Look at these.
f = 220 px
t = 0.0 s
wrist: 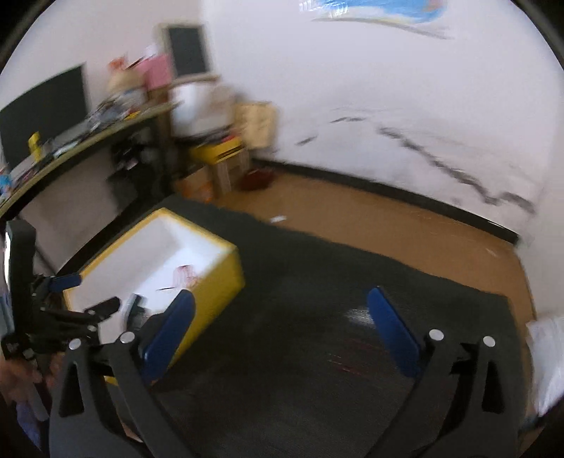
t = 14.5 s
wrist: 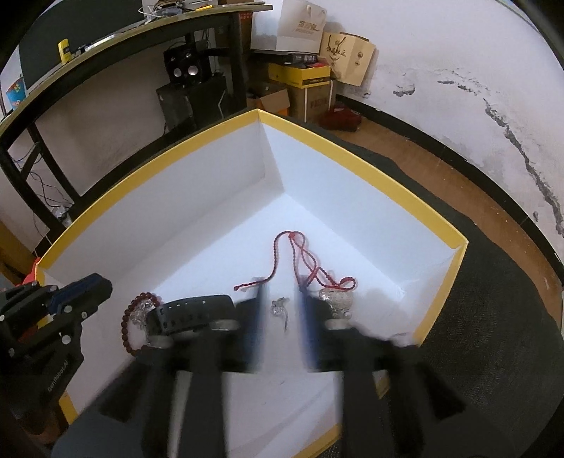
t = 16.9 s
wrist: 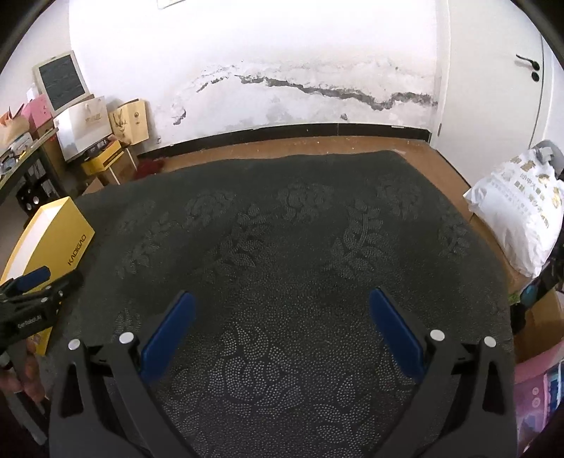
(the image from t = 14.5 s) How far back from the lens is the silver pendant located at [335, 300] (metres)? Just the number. 0.20
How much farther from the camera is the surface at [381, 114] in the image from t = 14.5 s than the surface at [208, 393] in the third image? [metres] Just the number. 1.03
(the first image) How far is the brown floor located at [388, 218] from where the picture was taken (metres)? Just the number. 1.28
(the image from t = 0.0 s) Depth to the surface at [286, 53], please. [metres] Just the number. 1.12
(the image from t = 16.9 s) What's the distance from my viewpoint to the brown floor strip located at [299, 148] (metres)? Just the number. 1.36
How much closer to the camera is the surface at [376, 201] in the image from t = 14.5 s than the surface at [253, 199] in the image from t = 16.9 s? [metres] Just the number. 0.17
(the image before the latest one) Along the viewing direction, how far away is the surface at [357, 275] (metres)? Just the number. 0.21
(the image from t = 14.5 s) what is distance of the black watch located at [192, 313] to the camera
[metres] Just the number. 0.14
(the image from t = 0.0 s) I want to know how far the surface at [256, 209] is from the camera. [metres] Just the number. 1.37
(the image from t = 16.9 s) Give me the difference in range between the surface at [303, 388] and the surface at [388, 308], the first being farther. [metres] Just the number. 0.07
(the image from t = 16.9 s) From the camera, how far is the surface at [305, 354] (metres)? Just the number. 0.18
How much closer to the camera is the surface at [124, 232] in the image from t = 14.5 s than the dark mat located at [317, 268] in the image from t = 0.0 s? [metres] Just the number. 0.26
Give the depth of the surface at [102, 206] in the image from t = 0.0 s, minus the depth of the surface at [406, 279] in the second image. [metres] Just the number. 0.86
